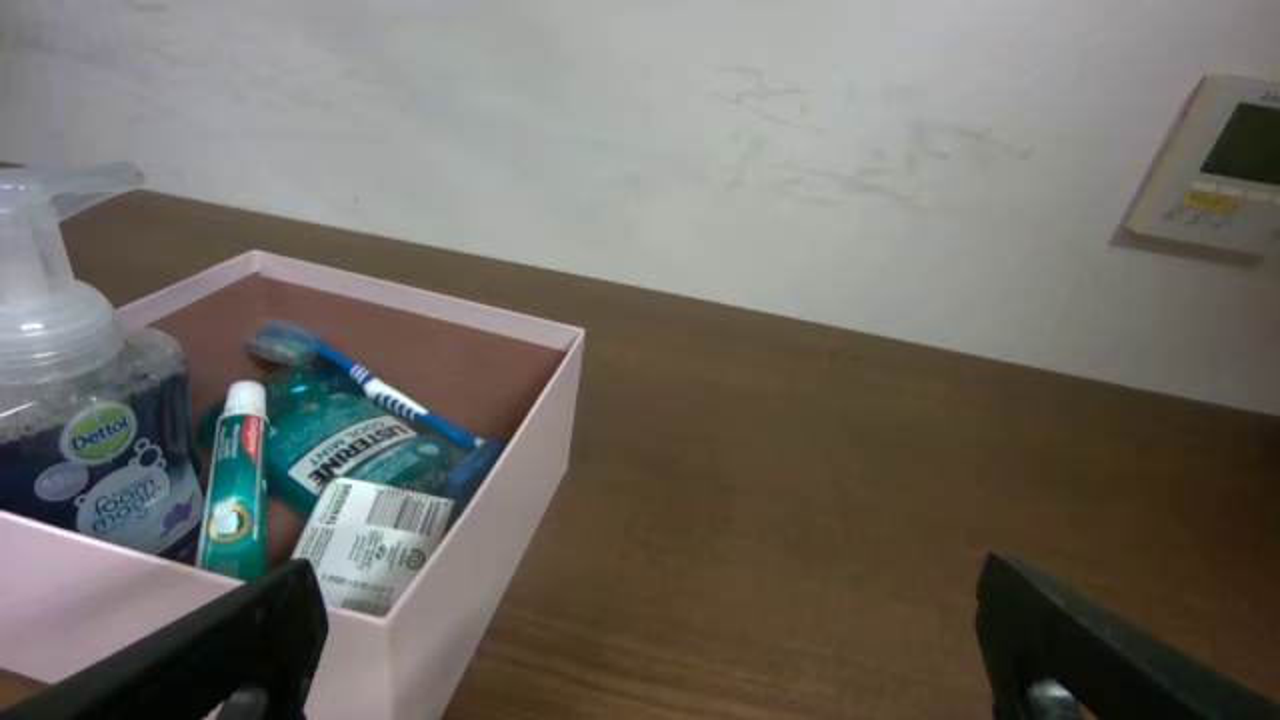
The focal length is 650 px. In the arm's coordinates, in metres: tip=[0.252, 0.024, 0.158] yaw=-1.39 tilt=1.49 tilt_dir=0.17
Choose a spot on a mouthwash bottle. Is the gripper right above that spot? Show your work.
Mouthwash bottle: pixel (353, 451)
Where the gripper would land: below the image
Offset right in the image ≈ -0.118 m
Offset up in the image ≈ 0.183 m
Image right, in the arm's axes = (cos(yaw), sin(yaw)) = (cos(-1.39), sin(-1.39)) = (0.180, -0.984)
Image up, in the arm's axes = (-sin(yaw), cos(yaw)) = (0.984, 0.180)
Move = offset right * image right + offset up * image up = -0.118 * (0.180, -0.984) + 0.183 * (0.984, 0.180) = (0.159, 0.149) m
New position = tip + move = (0.252, 0.024) + (0.159, 0.149) = (0.411, 0.173) m
Length of the move = sqrt(0.159^2 + 0.149^2) = 0.218 m
Lined up (within 0.02 m)? 0.218 >= 0.02, so no
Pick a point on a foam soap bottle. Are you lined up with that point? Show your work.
Foam soap bottle: pixel (81, 445)
Where the gripper would land: below the image
Offset right in the image ≈ -0.184 m
Offset up in the image ≈ 0.114 m
Image right, in the arm's axes = (cos(yaw), sin(yaw)) = (cos(-1.39), sin(-1.39)) = (0.180, -0.984)
Image up, in the arm's axes = (-sin(yaw), cos(yaw)) = (0.984, 0.180)
Move = offset right * image right + offset up * image up = -0.184 * (0.180, -0.984) + 0.114 * (0.984, 0.180) = (0.079, 0.202) m
New position = tip + move = (0.252, 0.024) + (0.079, 0.202) = (0.331, 0.226) m
Length of the move = sqrt(0.079^2 + 0.202^2) = 0.217 m
Lined up (within 0.02 m)? 0.217 >= 0.02, so no
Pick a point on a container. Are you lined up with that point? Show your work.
Container: pixel (501, 539)
Where the gripper would land: below the image
Offset right in the image ≈ -0.037 m
Offset up in the image ≈ 0.133 m
Image right, in the arm's axes = (cos(yaw), sin(yaw)) = (cos(-1.39), sin(-1.39)) = (0.180, -0.984)
Image up, in the arm's axes = (-sin(yaw), cos(yaw)) = (0.984, 0.180)
Move = offset right * image right + offset up * image up = -0.037 * (0.180, -0.984) + 0.133 * (0.984, 0.180) = (0.124, 0.060) m
New position = tip + move = (0.252, 0.024) + (0.124, 0.060) = (0.376, 0.084) m
Length of the move = sqrt(0.124^2 + 0.060^2) = 0.138 m
Lined up (within 0.02 m)? 0.138 >= 0.02, so no
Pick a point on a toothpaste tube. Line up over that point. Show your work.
Toothpaste tube: pixel (233, 483)
Where the gripper would land: below the image
Offset right in the image ≈ -0.157 m
Offset up in the image ≈ 0.152 m
Image right, in the arm's axes = (cos(yaw), sin(yaw)) = (cos(-1.39), sin(-1.39)) = (0.180, -0.984)
Image up, in the arm's axes = (-sin(yaw), cos(yaw)) = (0.984, 0.180)
Move = offset right * image right + offset up * image up = -0.157 * (0.180, -0.984) + 0.152 * (0.984, 0.180) = (0.121, 0.182) m
New position = tip + move = (0.252, 0.024) + (0.121, 0.182) = (0.373, 0.206) m
Length of the move = sqrt(0.121^2 + 0.182^2) = 0.219 m
Lined up to begin with (within 0.02 m)? 0.219 >= 0.02, so no
